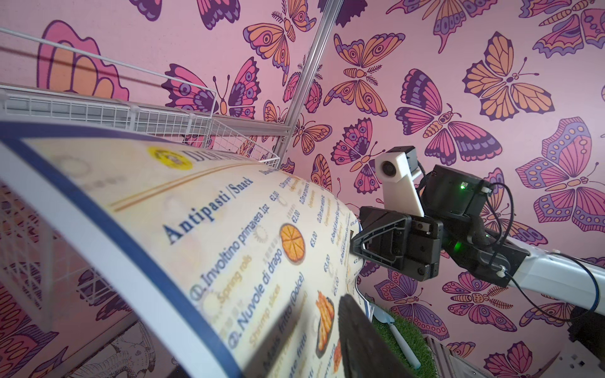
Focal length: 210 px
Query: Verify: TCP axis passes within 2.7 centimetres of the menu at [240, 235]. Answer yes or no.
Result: no
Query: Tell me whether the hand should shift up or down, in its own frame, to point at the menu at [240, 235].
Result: Up.
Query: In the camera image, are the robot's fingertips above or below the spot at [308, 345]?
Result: Above.
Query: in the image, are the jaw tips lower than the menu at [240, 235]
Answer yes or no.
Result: Yes.
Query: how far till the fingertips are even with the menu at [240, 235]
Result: 0.5 centimetres.
